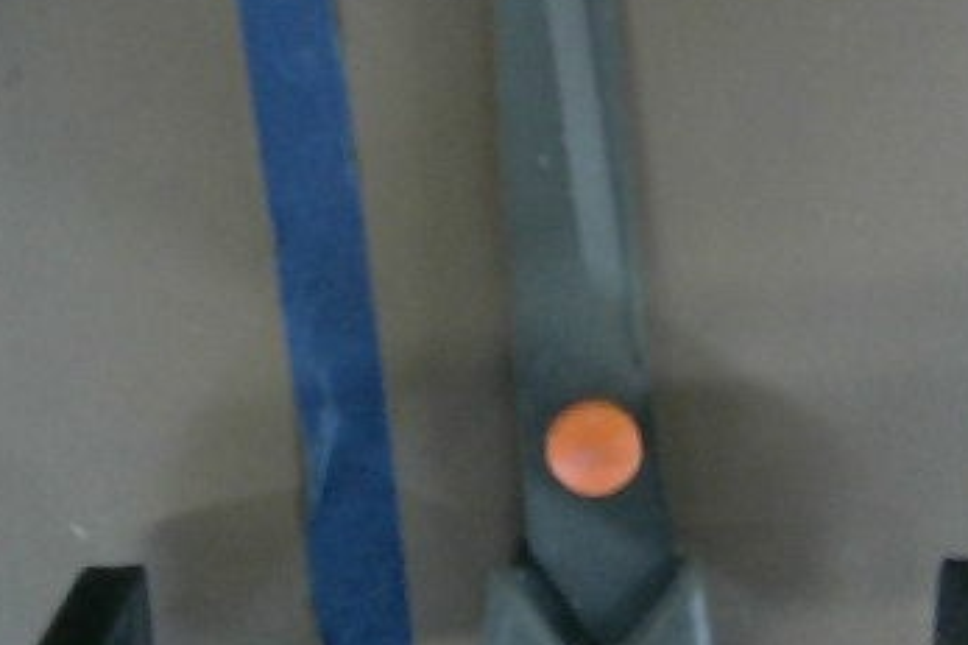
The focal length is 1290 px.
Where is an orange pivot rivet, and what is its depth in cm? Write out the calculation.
Position in the image: (590, 442)
Edges: (545, 449), (643, 449)
Apparent size = 643 - 545 = 98 px
Real size ~ 1.0 cm
Distance from the camera = focal length * real size / apparent size = 1290 * 1.0 / 98 = 13.2 cm
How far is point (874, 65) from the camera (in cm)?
13.5
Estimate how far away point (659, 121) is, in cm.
13.6
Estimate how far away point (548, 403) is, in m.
0.14
